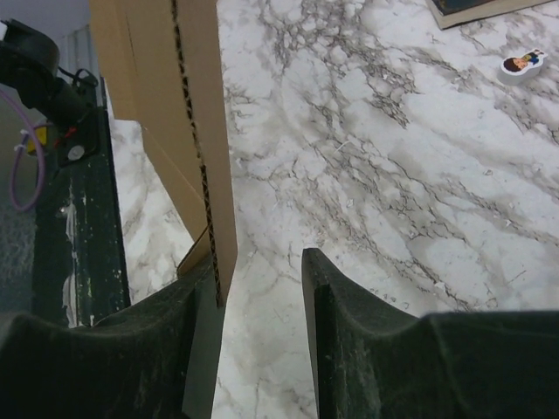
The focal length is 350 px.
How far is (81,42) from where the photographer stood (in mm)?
711

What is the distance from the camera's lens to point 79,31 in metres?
0.733

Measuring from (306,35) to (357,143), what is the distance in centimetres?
23.2

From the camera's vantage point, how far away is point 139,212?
0.454 meters

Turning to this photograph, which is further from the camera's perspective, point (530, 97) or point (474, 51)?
point (474, 51)

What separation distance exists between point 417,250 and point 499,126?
0.572 feet

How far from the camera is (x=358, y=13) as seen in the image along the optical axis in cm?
52.3

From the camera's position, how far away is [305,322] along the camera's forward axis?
334 millimetres

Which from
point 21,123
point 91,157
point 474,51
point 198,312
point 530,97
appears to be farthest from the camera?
point 21,123

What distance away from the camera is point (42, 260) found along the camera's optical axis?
0.455 metres

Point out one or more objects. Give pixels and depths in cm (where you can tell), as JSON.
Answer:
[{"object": "small sticker", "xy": [523, 63], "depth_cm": 38.7}, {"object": "paper box", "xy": [202, 131]}]

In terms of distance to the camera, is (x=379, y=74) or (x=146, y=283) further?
(x=379, y=74)

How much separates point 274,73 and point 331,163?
190 mm

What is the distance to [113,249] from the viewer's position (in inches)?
17.27

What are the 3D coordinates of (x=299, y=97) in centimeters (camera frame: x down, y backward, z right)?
(-15.7, -47.4, 2.5)

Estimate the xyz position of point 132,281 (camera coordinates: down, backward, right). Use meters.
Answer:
(0.084, -0.407, -0.177)

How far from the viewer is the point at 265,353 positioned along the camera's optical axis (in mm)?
330

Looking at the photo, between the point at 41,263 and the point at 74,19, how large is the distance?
1.827ft
